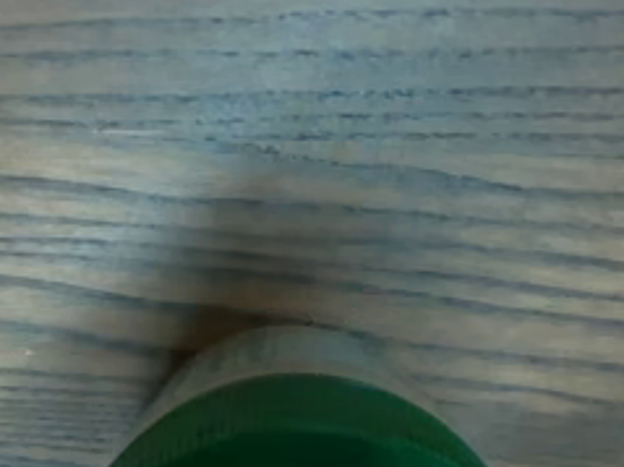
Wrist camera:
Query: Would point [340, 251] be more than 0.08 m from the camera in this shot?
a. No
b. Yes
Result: b
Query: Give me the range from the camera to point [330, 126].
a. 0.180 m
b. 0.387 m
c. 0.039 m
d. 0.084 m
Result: a
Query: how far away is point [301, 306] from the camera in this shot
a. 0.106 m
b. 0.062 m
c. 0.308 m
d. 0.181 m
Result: d
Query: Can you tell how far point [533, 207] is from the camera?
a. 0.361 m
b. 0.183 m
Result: b
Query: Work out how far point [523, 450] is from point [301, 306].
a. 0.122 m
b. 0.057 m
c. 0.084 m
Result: b
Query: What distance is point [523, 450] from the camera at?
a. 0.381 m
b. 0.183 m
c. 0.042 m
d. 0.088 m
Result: b
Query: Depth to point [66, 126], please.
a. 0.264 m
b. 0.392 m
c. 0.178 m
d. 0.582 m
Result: c
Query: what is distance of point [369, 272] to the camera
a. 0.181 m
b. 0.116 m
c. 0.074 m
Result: a
